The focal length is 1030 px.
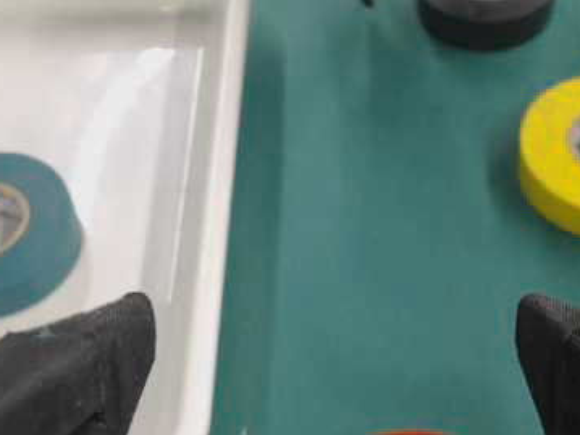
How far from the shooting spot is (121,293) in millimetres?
416

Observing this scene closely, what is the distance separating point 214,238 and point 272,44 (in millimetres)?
150

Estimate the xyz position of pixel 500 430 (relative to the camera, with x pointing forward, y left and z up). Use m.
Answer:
(0.368, -0.076, -0.078)

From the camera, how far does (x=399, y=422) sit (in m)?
0.37

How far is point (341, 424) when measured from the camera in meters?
0.38

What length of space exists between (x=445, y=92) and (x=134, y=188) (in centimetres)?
14.6

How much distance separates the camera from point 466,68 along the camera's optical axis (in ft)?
1.57

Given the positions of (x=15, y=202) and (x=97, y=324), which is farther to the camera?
(x=15, y=202)

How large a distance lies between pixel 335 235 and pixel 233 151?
5.6 centimetres

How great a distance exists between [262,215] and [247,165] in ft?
0.09

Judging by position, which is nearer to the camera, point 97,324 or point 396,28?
point 97,324

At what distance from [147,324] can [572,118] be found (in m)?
0.31

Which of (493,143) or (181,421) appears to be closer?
(181,421)

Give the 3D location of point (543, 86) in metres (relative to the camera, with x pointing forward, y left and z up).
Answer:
(0.467, -0.115, 0.059)

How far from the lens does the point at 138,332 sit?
0.514 feet

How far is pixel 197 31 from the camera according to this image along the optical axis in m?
0.51

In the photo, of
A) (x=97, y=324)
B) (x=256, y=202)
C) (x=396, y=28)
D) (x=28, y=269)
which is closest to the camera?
(x=97, y=324)

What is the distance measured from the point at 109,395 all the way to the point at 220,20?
35.2cm

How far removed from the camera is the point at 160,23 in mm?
510

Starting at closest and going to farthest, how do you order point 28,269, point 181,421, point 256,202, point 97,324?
point 97,324 → point 181,421 → point 28,269 → point 256,202

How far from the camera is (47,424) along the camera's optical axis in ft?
0.39

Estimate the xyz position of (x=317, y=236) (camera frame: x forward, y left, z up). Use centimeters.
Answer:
(42.7, -1.1, -0.8)

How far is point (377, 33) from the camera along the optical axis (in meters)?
0.50
